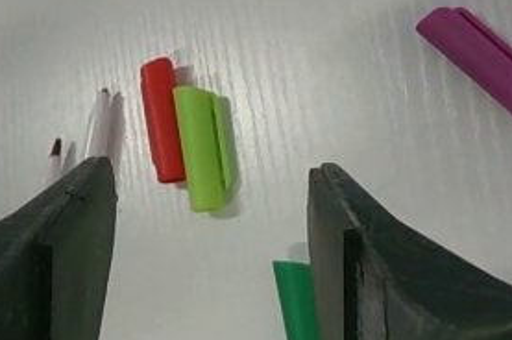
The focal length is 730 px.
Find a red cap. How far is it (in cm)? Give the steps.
Pixel: (158, 74)
Endpoints: (156, 60), (168, 181)
Size in pixels = √((168 - 156)² + (181 - 60)²) = 122 px
Physical size ≈ 4.2 cm
Depth = focal length · physical size / size in pixels = 730 · 4.2 / 122 = 25.1 cm
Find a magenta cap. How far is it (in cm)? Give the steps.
Pixel: (461, 37)
Endpoints: (473, 78), (504, 41)
Size in pixels = √((504 - 473)² + (78 - 41)²) = 48 px
Physical size ≈ 1.4 cm
Depth = focal length · physical size / size in pixels = 730 · 1.4 / 48 = 21.3 cm
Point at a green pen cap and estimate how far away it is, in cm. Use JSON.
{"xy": [292, 278], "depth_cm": 21.3}
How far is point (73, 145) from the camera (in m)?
0.27
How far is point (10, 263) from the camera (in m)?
0.09
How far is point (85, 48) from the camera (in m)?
0.28
